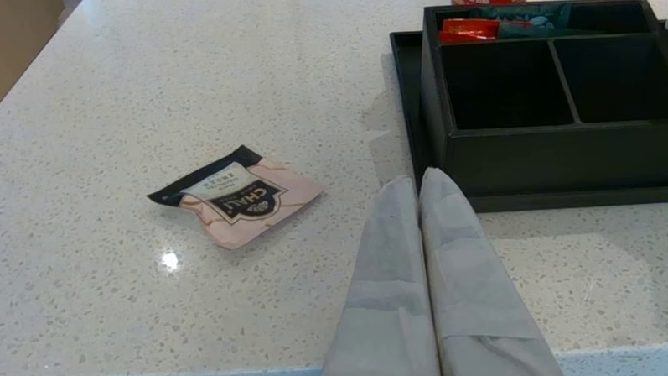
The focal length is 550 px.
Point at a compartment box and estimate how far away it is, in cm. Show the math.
Location: (561, 113)
Endpoints: (561, 37), (567, 189)
Apparent span = √((567 - 561)² + (189 - 37)²) = 152 px
Real span ≈ 10.7 cm
Depth = focal length × real span / apparent span = 550 × 10.7 / 152 = 38.7 cm
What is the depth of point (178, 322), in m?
0.32
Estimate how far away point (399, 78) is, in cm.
48.8
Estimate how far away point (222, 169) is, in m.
0.41
